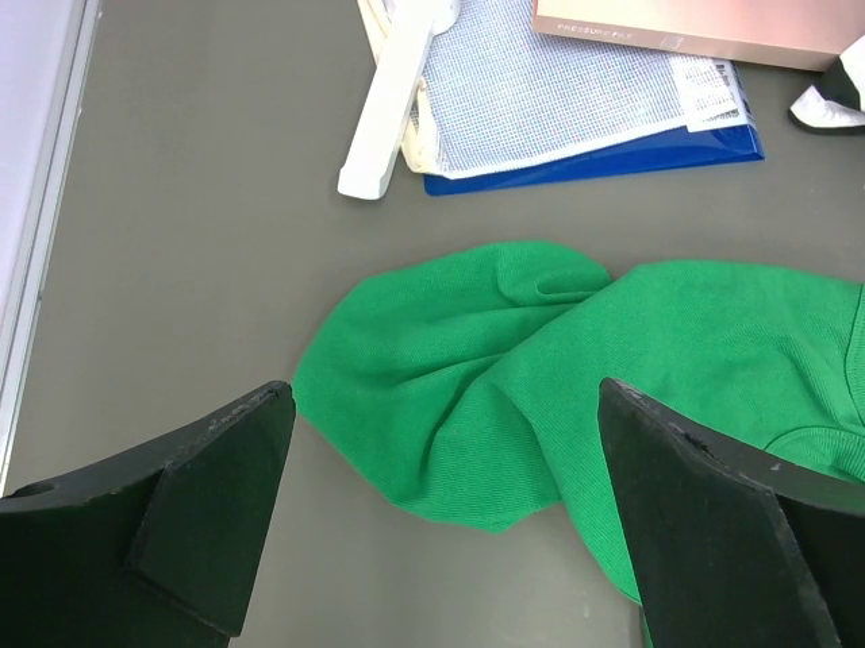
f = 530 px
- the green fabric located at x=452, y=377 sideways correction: 6 mm to the right
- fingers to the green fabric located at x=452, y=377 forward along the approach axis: 96 mm
